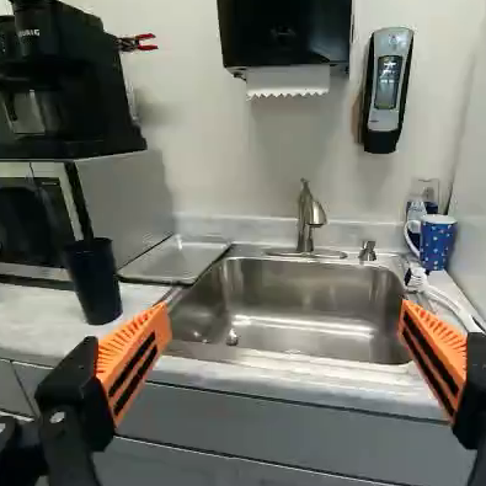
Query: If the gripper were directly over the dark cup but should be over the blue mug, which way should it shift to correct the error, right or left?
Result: right
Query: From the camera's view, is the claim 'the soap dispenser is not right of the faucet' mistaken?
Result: yes
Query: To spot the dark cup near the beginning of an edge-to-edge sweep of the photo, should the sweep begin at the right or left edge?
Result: left
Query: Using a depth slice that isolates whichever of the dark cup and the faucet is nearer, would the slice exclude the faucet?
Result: yes
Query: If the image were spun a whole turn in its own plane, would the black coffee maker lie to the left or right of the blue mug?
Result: left
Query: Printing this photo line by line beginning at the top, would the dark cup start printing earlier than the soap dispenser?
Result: no
